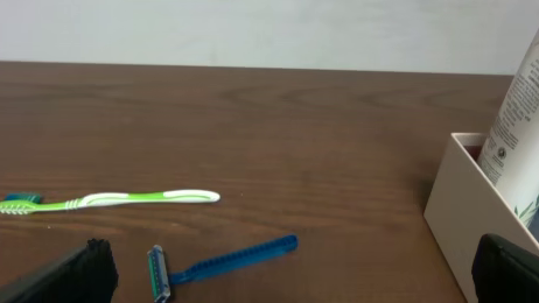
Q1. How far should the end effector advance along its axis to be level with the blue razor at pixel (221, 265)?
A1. 14 centimeters.

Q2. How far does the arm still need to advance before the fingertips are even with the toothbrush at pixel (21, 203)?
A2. 19 centimeters.

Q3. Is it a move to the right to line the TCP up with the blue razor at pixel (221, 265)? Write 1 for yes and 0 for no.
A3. 0

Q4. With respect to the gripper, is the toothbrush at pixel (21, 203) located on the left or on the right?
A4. Left.

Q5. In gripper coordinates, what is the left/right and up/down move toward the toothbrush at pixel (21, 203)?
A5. Left: 23 centimeters / down: 14 centimeters.

